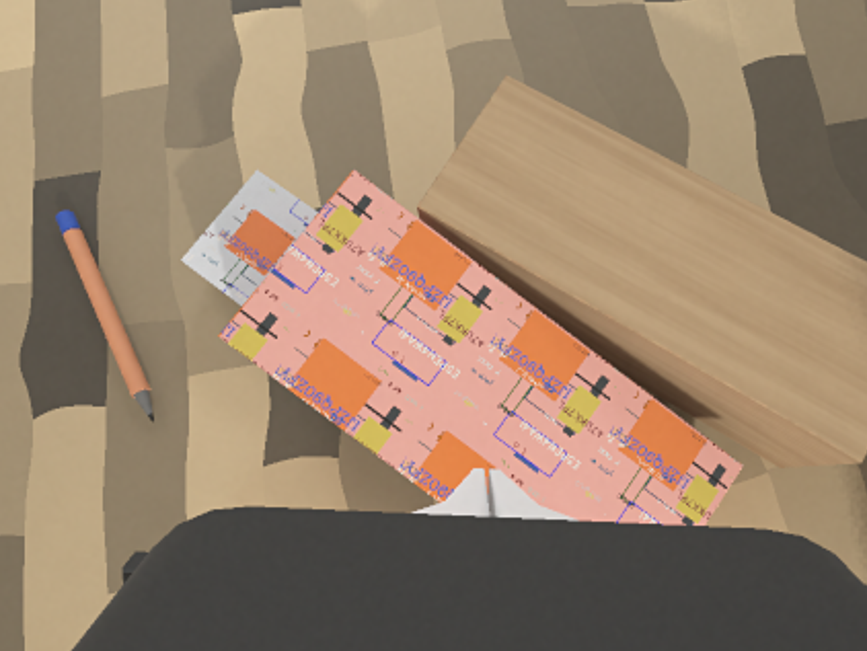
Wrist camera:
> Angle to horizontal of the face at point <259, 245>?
Around 0 deg
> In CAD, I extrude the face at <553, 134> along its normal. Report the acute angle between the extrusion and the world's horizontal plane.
Around 90 deg
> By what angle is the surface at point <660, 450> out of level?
Around 12 deg
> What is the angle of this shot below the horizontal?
Around 76 deg
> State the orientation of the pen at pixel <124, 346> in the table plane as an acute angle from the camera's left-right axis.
Around 61 deg
